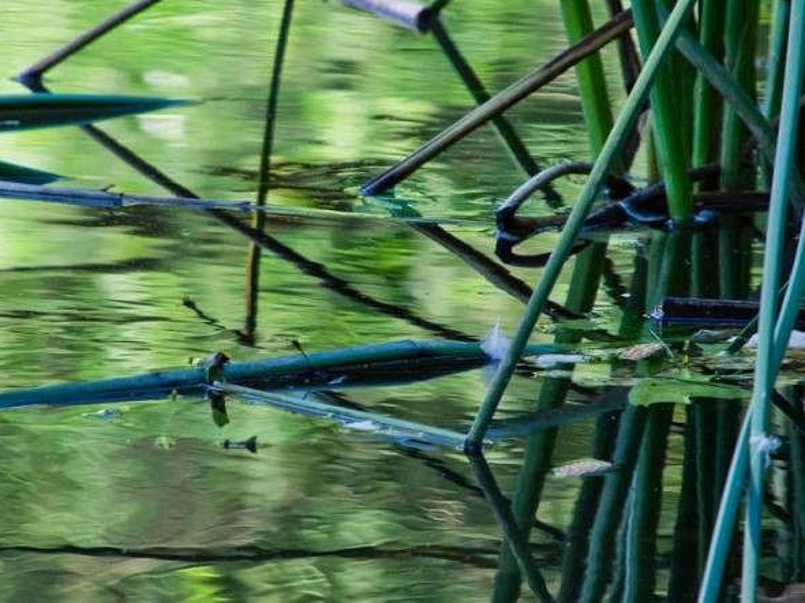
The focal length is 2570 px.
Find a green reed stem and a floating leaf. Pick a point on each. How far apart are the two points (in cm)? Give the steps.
Green reed stem: pixel (738, 71), depth ≈ 171.1 cm
Floating leaf: pixel (680, 390), depth ≈ 134.2 cm
Difference across the image ≈ 21.7 cm
Depth difference = 171.1 − 134.2 = 36.9 cm
Total distance = √(difference across the image² + depth difference²) = √(21.7² + 36.9²) = 42.8 cm
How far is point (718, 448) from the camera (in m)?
1.266
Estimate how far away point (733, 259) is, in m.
1.647
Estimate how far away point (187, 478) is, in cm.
120.1
